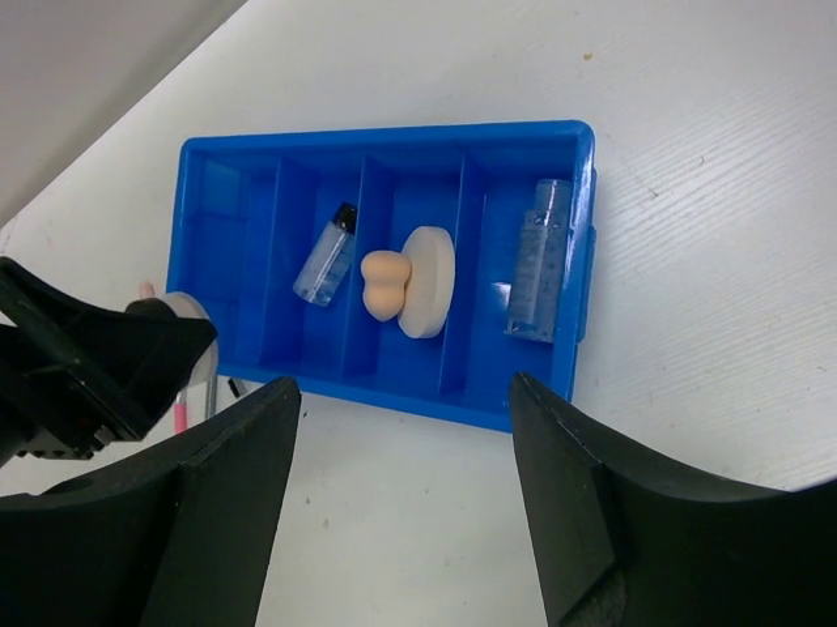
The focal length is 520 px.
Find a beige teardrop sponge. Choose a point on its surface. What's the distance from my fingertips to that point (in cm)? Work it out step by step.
Where the fingertips would meet: at (402, 384), depth ≈ 14.9 cm
Beige teardrop sponge: at (386, 285), depth ≈ 40.4 cm
Forward = object depth − fingertip depth = 40.4 − 14.9 = 25.5 cm
Right of the fingertips ≈ -2.2 cm
Down from the fingertips ≈ -4.4 cm
Total distance = √(forward² + right² + down²) = √(25.5² + (-2.2)² + (-4.4)²) = 26.0 cm
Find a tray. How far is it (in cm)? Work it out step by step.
Location: (394, 399)
Opposite edges: (377, 405), (383, 128)
Apparent size = √((383 − 377)² + (405 − 128)²) = 277 px
Actual size ≈ 19.9 cm
Distance from the camera = focal length × actual size / apparent size = 520 × 19.9 / 277 = 37.4 cm
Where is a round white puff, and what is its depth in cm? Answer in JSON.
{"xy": [432, 277], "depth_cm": 37.1}
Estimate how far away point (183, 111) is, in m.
0.562
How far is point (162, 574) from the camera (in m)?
0.071
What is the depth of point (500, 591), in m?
0.413
